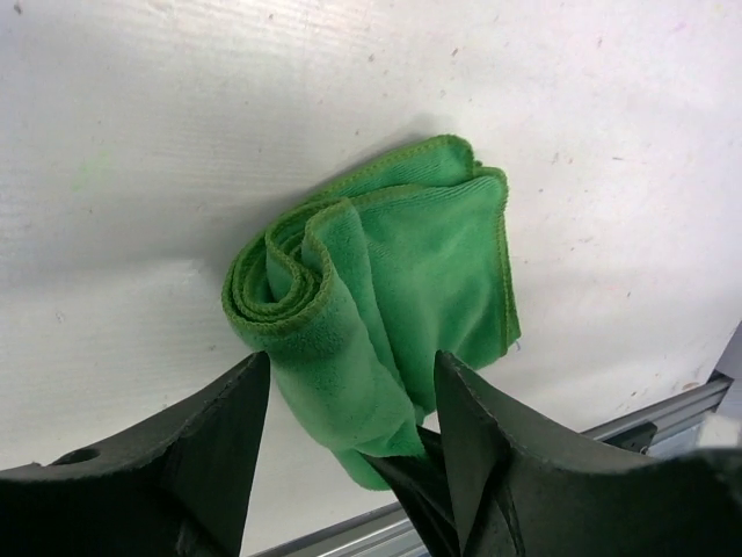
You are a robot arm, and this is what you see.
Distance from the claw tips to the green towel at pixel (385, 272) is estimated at 77 mm.
